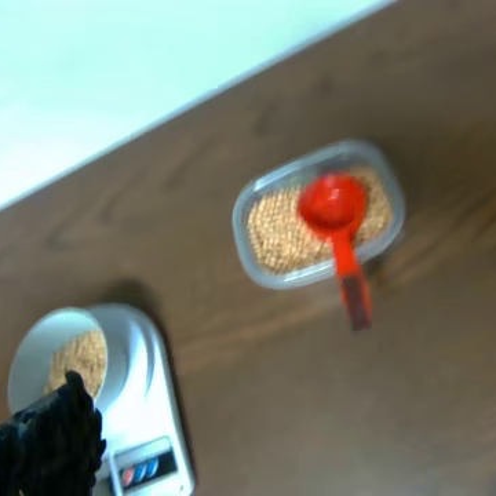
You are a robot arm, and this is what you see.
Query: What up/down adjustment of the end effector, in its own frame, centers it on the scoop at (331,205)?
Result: down: 2.8 inches
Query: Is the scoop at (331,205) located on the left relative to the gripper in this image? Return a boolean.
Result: false
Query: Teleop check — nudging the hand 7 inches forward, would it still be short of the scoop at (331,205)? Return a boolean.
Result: true
